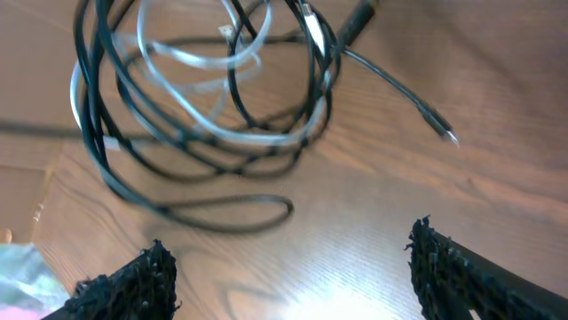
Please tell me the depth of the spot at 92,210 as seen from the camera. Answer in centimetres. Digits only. 64.6
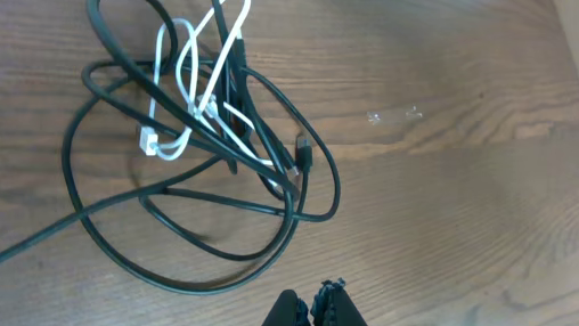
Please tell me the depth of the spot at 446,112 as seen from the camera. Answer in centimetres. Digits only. 45.3
